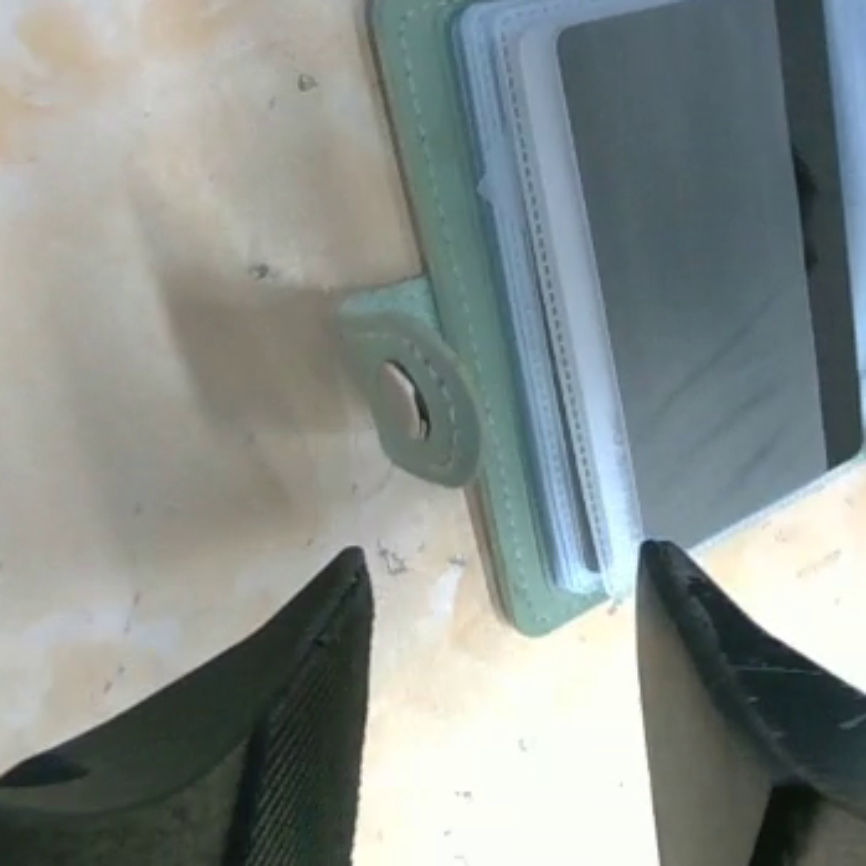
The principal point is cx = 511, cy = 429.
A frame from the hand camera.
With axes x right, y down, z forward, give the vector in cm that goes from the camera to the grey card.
(2.5, -5.3, 16.3)
